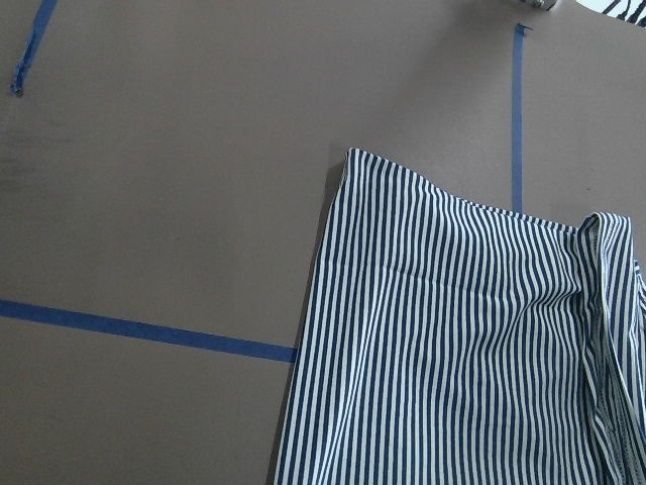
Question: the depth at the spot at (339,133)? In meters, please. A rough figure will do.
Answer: 0.38

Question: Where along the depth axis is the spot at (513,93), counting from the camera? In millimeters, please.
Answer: 433

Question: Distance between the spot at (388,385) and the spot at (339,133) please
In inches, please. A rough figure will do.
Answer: 8

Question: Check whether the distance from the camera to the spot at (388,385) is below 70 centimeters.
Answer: yep

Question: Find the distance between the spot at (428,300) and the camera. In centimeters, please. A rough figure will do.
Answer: 35

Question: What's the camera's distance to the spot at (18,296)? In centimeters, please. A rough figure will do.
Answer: 29

